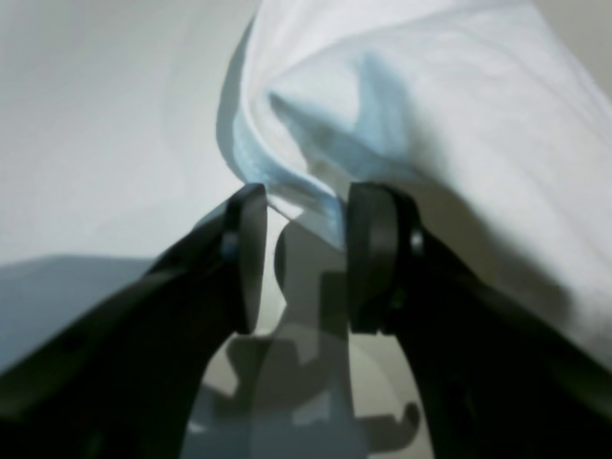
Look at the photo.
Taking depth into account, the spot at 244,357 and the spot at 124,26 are 11.6 centimetres apart.
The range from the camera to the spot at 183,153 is 11.7 centimetres.
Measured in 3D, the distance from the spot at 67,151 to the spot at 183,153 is 3.3 centimetres.
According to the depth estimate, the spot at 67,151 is 10.8 centimetres from the camera.
